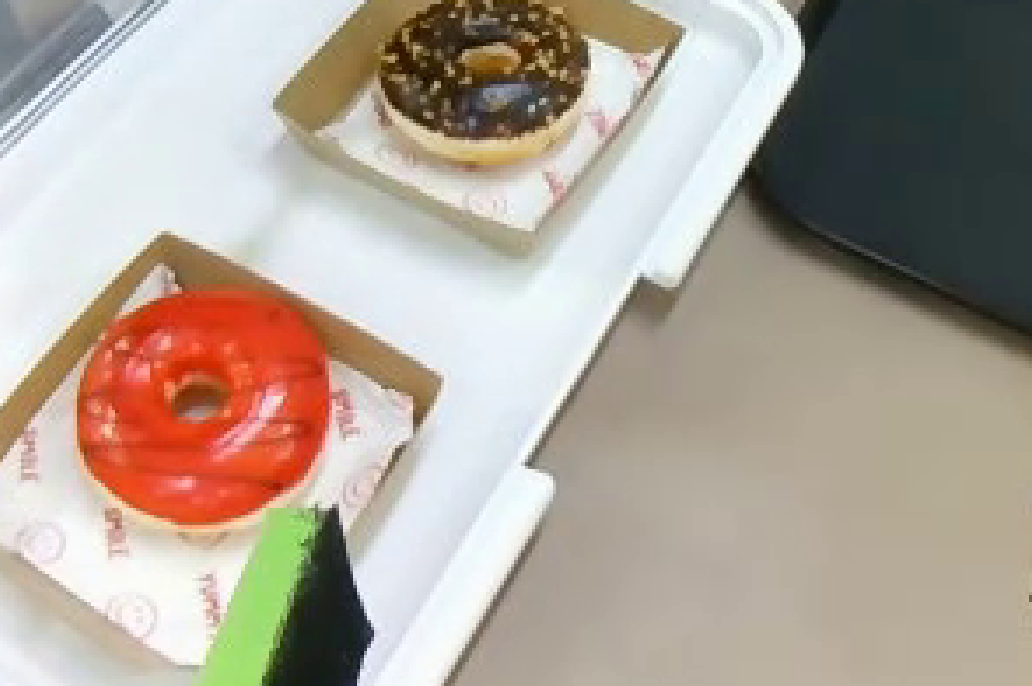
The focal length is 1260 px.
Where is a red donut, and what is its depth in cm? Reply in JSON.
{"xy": [201, 414], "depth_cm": 41.6}
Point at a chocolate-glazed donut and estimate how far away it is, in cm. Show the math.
Location: (481, 78)
Endpoints: (379, 77), (585, 77)
Size in pixels = 585 - 379 = 206 px
Real size ≈ 8.9 cm
Depth = focal length · real size / size in pixels = 1260 · 8.9 / 206 = 54.4 cm
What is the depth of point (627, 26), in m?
0.581
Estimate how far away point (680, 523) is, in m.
0.451
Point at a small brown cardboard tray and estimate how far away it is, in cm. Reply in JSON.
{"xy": [334, 78], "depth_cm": 53.1}
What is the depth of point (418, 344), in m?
0.477
